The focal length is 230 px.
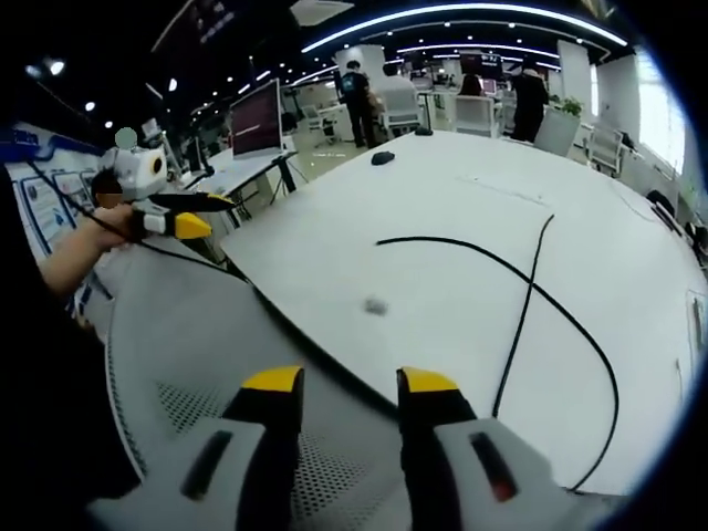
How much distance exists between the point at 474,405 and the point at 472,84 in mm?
2670

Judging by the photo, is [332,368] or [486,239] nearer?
[332,368]

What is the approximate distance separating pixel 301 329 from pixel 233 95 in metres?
6.742

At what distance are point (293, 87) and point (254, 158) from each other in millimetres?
5501

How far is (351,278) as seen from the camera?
0.393 m

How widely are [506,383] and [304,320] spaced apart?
29.7 centimetres

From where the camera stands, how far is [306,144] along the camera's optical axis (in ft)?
14.179

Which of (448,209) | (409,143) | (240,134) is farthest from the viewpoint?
(409,143)

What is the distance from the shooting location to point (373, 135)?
3.192 m

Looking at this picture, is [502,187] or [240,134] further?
[240,134]

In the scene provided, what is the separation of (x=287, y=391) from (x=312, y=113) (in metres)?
4.923

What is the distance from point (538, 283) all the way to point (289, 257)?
1.555 ft

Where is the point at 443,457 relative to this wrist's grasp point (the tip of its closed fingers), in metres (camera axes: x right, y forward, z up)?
(0.020, -0.082, 0.011)

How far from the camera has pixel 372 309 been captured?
337 millimetres

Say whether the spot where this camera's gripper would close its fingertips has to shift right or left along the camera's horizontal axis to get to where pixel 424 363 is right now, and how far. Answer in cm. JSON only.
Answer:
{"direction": "right", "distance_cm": 8.3}

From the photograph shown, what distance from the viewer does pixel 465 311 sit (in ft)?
0.971

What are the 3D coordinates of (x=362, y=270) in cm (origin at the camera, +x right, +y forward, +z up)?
(1.6, 40.1, -0.4)

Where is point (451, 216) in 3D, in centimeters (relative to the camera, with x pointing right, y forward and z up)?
(21.1, 45.9, 11.0)

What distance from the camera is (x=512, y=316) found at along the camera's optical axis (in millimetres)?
266

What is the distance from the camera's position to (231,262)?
1.754 ft

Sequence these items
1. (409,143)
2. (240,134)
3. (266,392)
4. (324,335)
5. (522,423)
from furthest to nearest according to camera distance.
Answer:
(409,143) > (240,134) > (324,335) > (522,423) > (266,392)

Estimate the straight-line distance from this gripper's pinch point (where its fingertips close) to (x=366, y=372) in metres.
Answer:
0.159

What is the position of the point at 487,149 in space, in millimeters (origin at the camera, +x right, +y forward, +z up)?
(541, 738, 475)

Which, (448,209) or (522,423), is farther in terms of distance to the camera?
(448,209)

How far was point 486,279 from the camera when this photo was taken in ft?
1.063

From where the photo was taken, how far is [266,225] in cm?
61.2

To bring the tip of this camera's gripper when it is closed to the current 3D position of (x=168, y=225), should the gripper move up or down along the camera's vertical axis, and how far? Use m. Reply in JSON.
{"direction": "up", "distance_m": 0.113}
